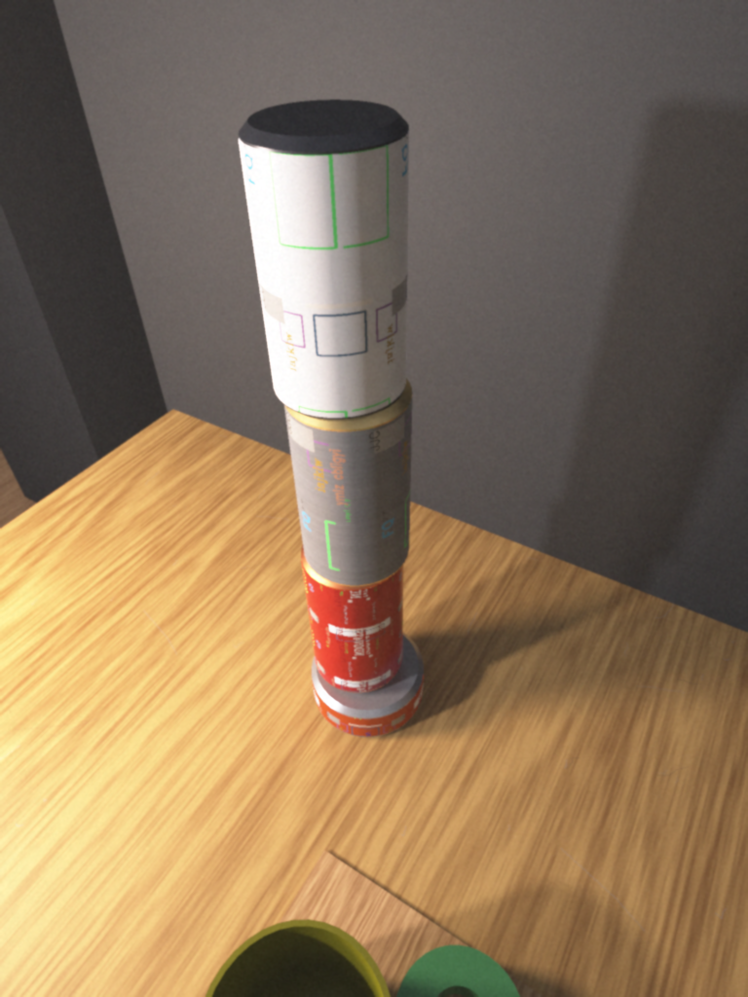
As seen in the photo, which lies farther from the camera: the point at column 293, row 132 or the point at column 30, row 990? the point at column 30, row 990
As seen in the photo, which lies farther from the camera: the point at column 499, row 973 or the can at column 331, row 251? the point at column 499, row 973
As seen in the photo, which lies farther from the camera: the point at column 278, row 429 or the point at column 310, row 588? the point at column 278, row 429
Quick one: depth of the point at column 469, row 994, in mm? ~367mm
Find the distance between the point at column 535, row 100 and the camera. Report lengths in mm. ~406mm
